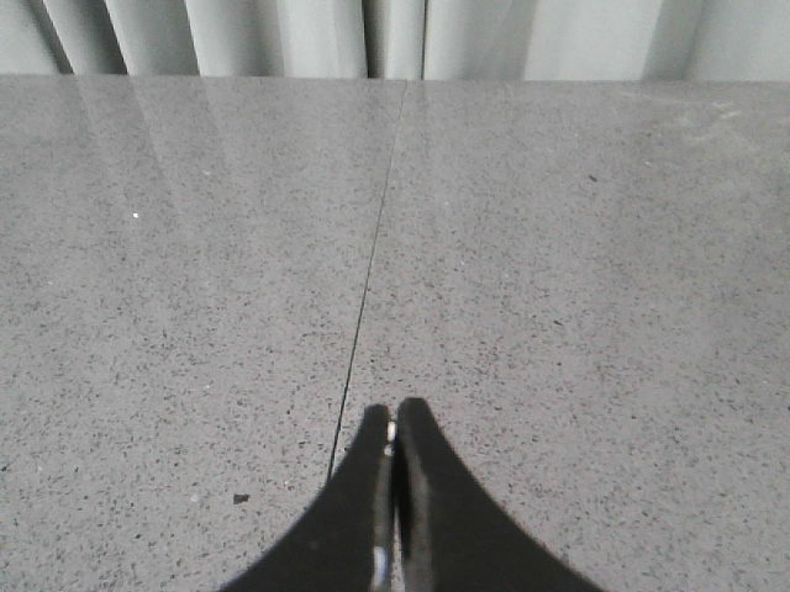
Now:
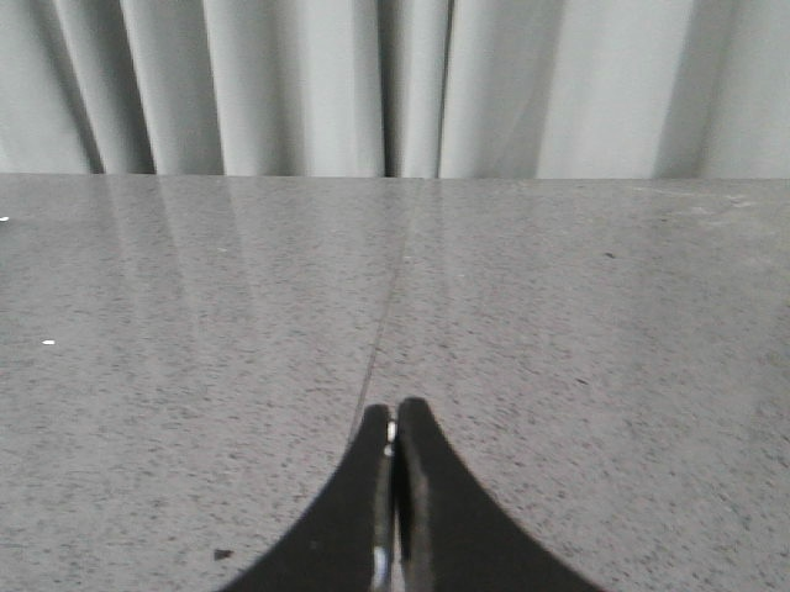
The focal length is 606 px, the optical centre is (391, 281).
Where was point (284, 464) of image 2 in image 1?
[288, 411]
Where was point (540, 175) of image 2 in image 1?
[527, 76]
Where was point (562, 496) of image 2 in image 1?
[535, 440]
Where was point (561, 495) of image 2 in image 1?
[534, 439]
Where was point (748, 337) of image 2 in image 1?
[715, 273]
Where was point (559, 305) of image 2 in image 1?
[541, 238]
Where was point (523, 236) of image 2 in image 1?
[509, 155]
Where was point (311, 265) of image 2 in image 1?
[299, 191]
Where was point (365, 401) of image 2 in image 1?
[359, 346]
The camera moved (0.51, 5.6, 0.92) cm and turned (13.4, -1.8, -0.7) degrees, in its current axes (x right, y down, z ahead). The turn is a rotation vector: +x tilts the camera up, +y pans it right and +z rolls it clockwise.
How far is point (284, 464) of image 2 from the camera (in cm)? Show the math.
In image 1: (288, 411)
Lens distortion: small
Without the rotation = (288, 411) rotated by (-13.4, 1.8, 0.7) degrees = (297, 568)
Parallax in y = 568 − 464 = 104 px
Pixels from centre = 568 − 281 = 287 px
Depth = (focal length × move down − pixels from centre × move ahead) ÷ parallax = (606 × 5.6 − 287 × 0.92) ÷ 104 = (3393.6 − 264.04) ÷ 104 = 3129.56 ÷ 104 = 30.1 cm
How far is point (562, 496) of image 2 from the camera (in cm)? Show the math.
In image 1: (535, 440)
Lens distortion: small
Without the rotation = (535, 440) rotated by (-13.4, 1.8, 0.7) degrees = (567, 609)
Parallax in y = 609 − 496 = 113 px
Pixels from centre = 609 − 281 = 328 px
Depth = (focal length × move down − pixels from centre × move ahead) ÷ parallax = (606 × 5.6 − 328 × 0.92) ÷ 113 = (3393.6 − 301.76) ÷ 113 = 3091.84 ÷ 113 = 27.4 cm
